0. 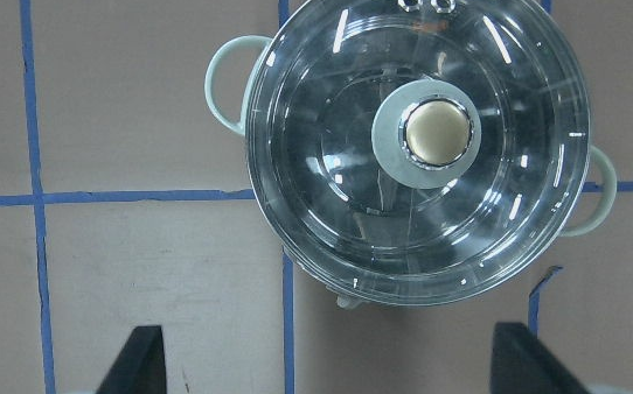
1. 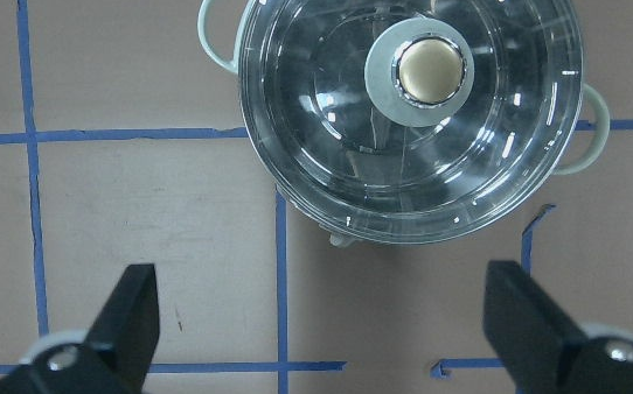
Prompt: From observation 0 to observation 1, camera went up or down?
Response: Down.

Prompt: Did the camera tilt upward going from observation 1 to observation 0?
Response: Yes.

